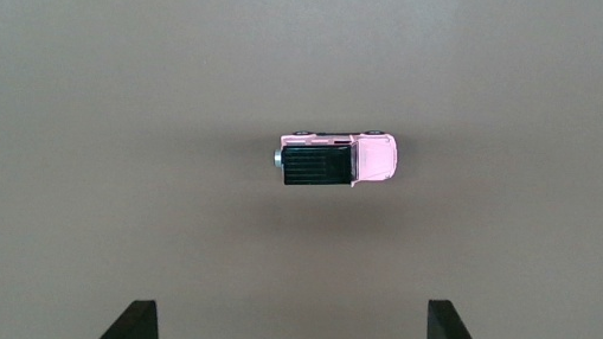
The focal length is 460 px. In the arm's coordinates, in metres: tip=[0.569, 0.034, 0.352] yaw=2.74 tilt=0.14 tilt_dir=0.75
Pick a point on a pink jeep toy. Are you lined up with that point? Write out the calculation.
Pink jeep toy: at (312, 159)
Where the gripper would land: (331, 122)
Offset right in the image: about -0.018 m
Offset up in the image: about -0.027 m
Image right, in the arm's axes = (cos(yaw), sin(yaw)) = (cos(2.74), sin(2.74)) = (-0.920, 0.391)
Image up, in the arm's axes = (-sin(yaw), cos(yaw)) = (-0.391, -0.920)
Move = offset right * image right + offset up * image up = -0.018 * (-0.920, 0.391) + (-0.027) * (-0.391, -0.920) = (0.027, 0.018) m
Target = tip + move = (0.569, 0.034) + (0.027, 0.018) = (0.596, 0.052) m
Distance to move = sqrt(0.027^2 + 0.018^2) = 0.032 m
Lined up (within 0.02 m)? 0.032 >= 0.02, so no
